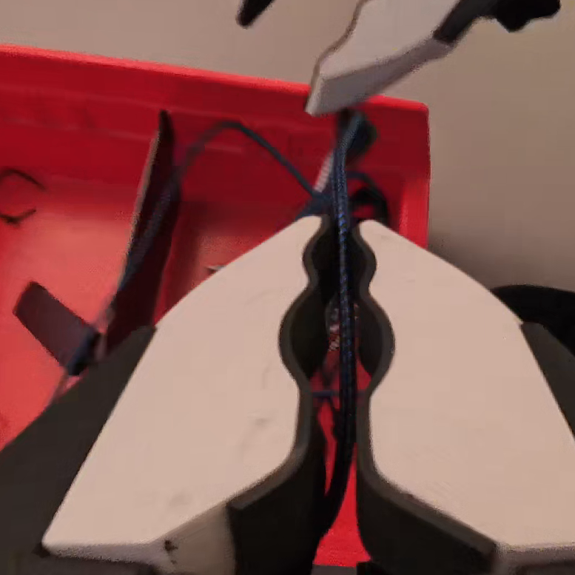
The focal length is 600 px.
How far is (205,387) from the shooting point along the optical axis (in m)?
0.086

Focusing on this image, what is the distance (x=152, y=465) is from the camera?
0.076 metres

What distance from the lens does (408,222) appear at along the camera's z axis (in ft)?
1.076

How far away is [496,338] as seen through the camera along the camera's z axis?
0.090m

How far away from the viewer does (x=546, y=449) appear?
7.2 centimetres

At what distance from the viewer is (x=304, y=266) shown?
0.360 feet

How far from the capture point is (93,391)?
0.286 ft
